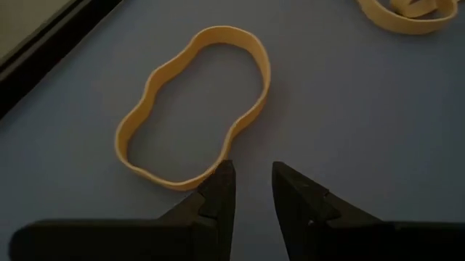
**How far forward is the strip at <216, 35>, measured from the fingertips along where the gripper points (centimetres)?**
12.2 cm

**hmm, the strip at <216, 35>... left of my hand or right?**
Left

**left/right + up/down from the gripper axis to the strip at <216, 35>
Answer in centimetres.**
Left: 2.5 cm and up: 6.6 cm

